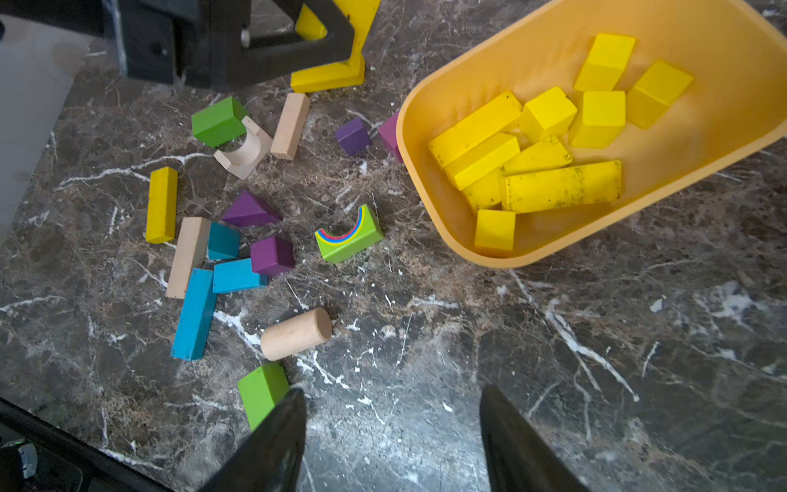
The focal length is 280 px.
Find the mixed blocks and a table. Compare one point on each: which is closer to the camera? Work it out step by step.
Mixed blocks: pixel (236, 275), depth ≈ 29.6 cm
Table: pixel (554, 361), depth ≈ 22.3 cm
Comparison: 22.3 < 29.6
Closer: table
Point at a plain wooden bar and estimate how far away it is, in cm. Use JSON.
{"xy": [187, 255], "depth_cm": 31.8}
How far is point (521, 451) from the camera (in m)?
0.07
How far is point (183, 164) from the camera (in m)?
0.37
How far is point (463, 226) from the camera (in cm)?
25.8
